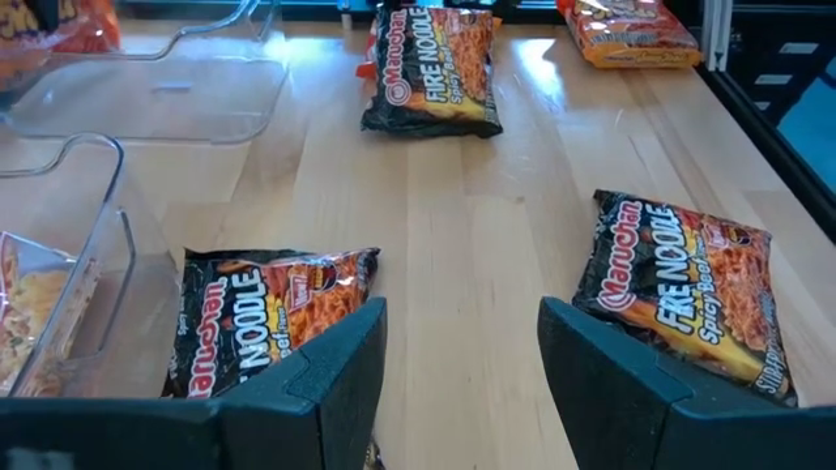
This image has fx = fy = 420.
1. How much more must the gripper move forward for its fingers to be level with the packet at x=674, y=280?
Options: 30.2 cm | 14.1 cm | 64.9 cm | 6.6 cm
14.1 cm
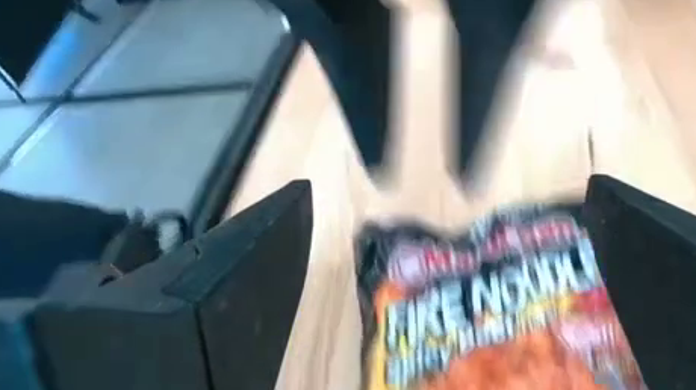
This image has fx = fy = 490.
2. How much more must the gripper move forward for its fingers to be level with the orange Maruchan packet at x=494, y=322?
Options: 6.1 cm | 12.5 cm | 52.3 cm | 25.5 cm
6.1 cm
